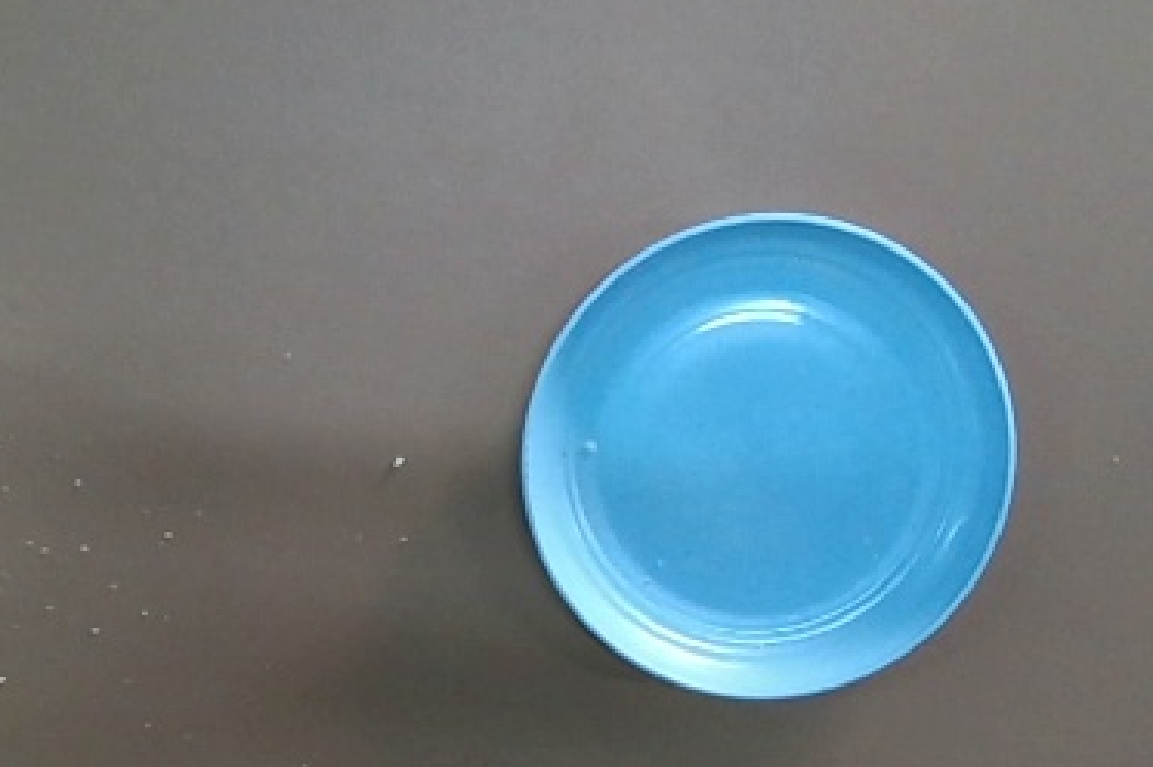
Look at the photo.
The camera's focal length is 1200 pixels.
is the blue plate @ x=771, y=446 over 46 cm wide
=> No
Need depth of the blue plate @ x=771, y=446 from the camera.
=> 497 mm
